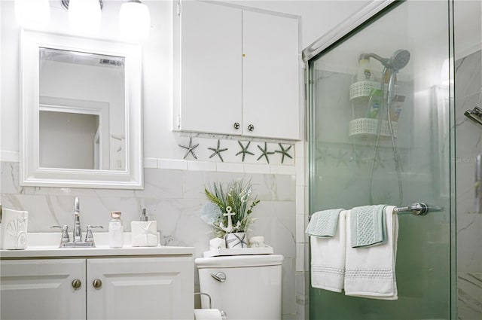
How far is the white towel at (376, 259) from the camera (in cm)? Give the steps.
Edges: (387, 205), (386, 300)
True span ≈ 35.0 cm
Span in pixels = √((387 − 386)² + (300 − 205)²) = 95 px
Focal length ≈ 510 px
Depth = focal length × true span ÷ span in pixels = 510 × 35.0 ÷ 95 = 187.9 cm
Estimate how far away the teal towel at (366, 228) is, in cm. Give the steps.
Edges: (368, 205), (368, 246)
True span ≈ 15.8 cm
Span in pixels = 246 − 205 = 41 px
Depth = focal length × true span ÷ span in pixels = 510 × 15.8 ÷ 41 = 196.5 cm
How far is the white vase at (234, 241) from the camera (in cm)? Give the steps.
Edges: (224, 239), (246, 239)
True span ≈ 10.1 cm
Span in pixels = 246 − 224 = 22 px
Depth = focal length × true span ÷ span in pixels = 510 × 10.1 ÷ 22 = 234.1 cm
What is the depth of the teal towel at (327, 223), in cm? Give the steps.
Edges: (306, 233), (343, 209)
True span ≈ 19.4 cm
Span in pixels = √((343 − 306)² + (233 − 209)²) = 44 px
Depth = focal length × true span ÷ span in pixels = 510 × 19.4 ÷ 44 = 224.9 cm
